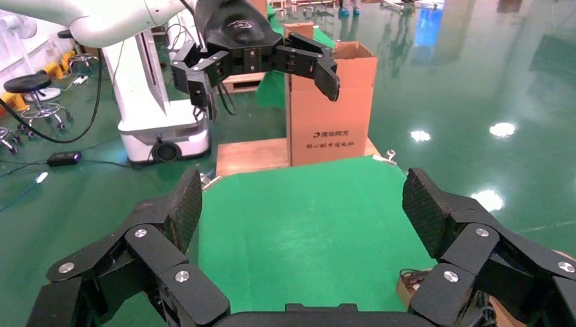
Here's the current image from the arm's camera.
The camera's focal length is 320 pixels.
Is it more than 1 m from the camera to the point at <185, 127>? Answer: yes
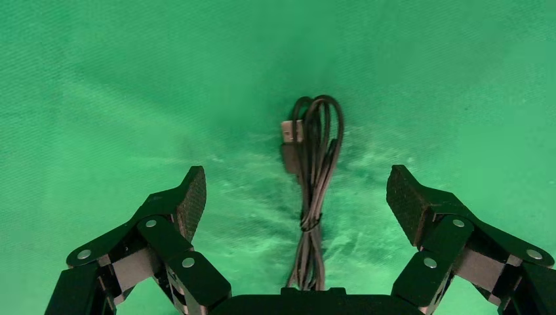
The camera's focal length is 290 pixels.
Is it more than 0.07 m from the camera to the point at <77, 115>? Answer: yes
